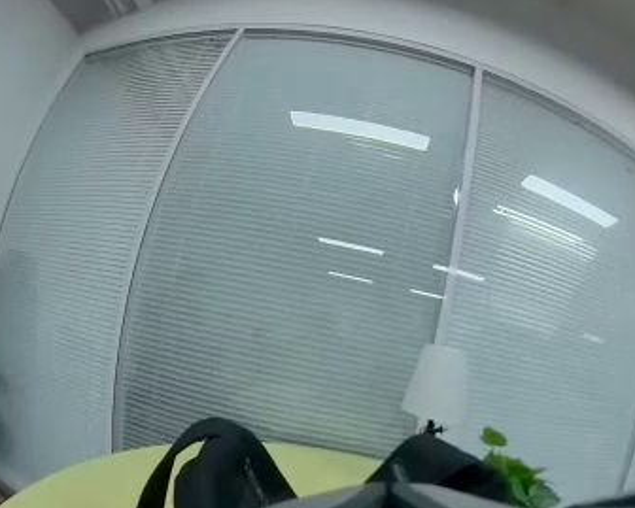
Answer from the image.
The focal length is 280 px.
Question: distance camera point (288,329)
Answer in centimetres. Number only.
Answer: 89.0

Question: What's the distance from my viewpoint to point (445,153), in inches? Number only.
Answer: 41.4

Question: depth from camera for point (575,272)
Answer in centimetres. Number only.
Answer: 86.6

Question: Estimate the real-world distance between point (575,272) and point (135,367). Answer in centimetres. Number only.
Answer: 169.9

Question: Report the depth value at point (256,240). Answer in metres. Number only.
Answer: 0.995

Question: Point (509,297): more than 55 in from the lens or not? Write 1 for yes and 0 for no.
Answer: 0

